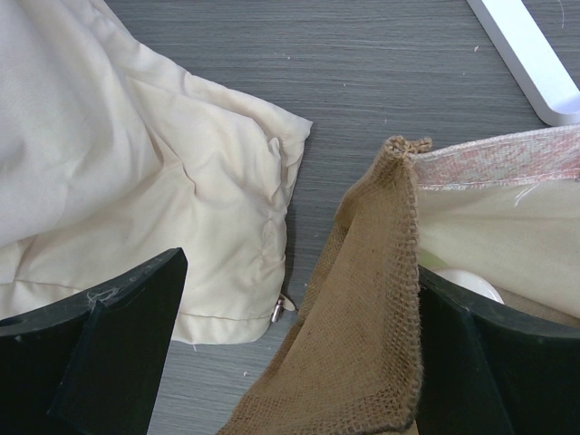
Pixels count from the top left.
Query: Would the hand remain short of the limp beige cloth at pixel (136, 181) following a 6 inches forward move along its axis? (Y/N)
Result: N
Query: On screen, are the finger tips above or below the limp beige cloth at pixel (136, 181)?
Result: below
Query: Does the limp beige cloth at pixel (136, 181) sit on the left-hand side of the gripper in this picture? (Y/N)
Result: Y
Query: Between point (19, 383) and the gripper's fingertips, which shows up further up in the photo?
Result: the gripper's fingertips
